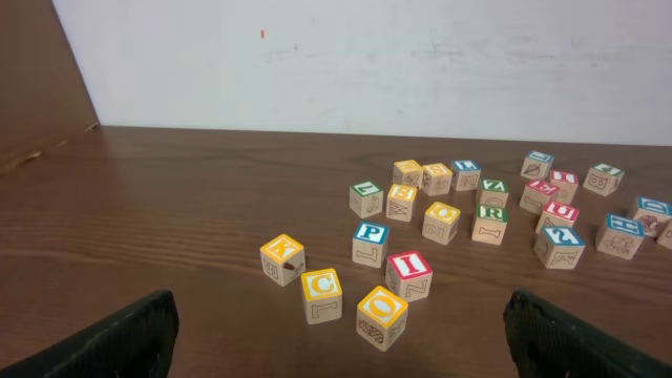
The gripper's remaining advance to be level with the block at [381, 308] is 122 mm.
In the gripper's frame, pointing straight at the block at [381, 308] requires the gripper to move down.
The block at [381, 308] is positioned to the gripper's right.
